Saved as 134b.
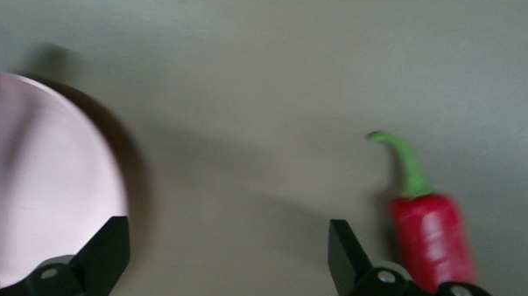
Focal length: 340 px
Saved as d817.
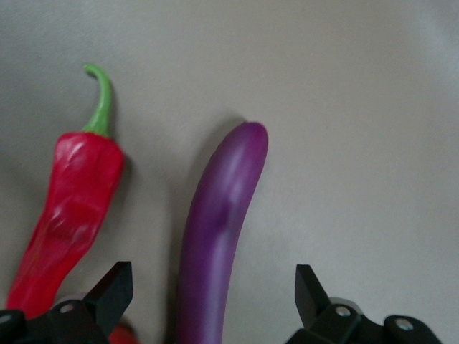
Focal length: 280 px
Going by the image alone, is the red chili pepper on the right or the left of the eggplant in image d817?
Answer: left
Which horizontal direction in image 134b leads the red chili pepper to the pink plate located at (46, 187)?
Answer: left
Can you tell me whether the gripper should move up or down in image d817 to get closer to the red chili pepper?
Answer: up
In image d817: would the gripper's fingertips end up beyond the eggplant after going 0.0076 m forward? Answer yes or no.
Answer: no
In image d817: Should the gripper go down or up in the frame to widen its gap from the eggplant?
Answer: down
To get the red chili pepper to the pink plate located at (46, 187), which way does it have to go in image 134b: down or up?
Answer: up
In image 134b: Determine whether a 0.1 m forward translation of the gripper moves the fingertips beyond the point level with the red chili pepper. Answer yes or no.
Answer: yes
